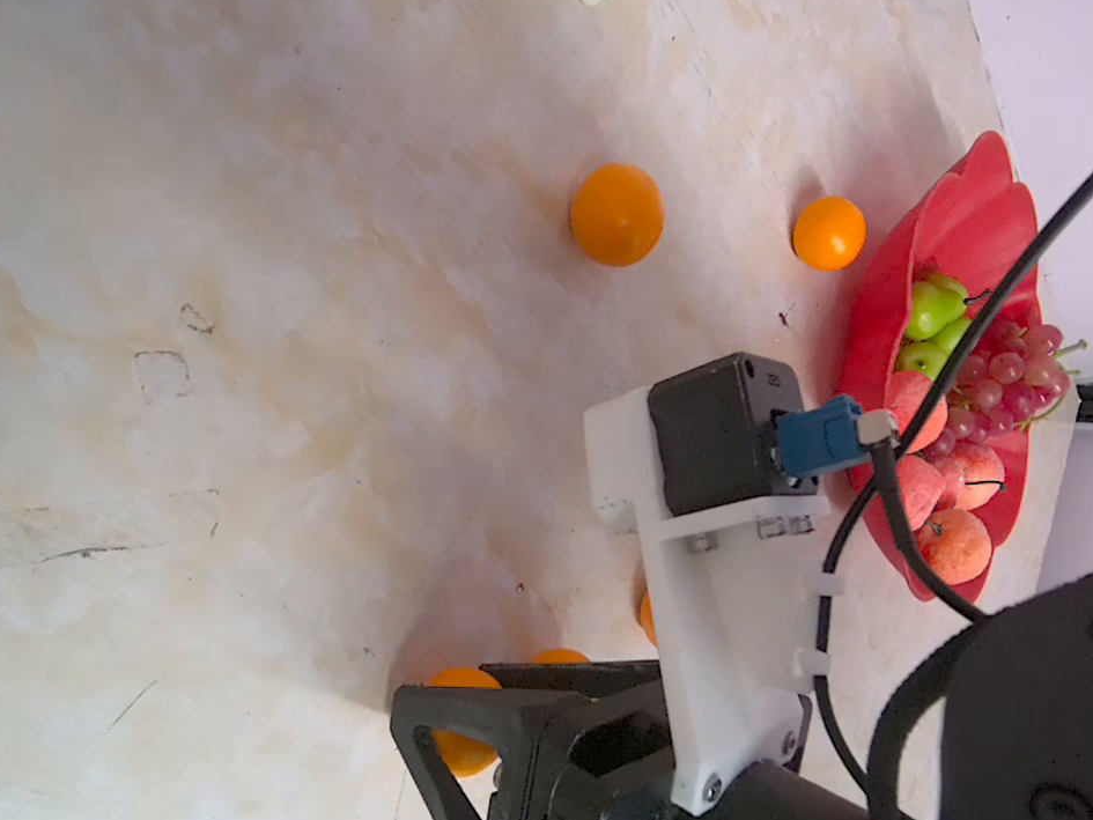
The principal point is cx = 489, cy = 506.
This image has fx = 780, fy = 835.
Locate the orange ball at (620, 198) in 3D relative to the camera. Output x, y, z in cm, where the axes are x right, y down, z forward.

(4.0, -9.1, 26.5)

